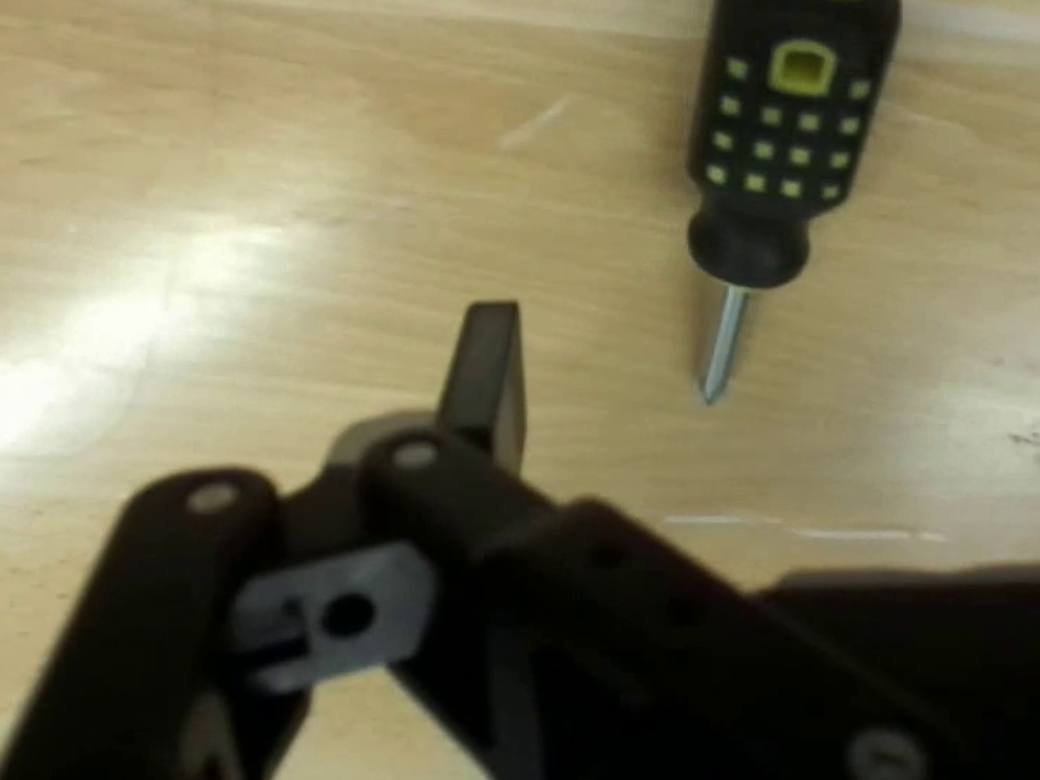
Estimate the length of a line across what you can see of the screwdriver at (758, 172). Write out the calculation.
Actual size ≈ 2.9 cm
Edge pixels: (687, 160), (850, 188)
Apparent size = √((850 - 687)² + (188 - 160)²) = 165 px
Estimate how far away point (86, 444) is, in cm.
25.8
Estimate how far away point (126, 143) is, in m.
0.217
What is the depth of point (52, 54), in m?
0.208
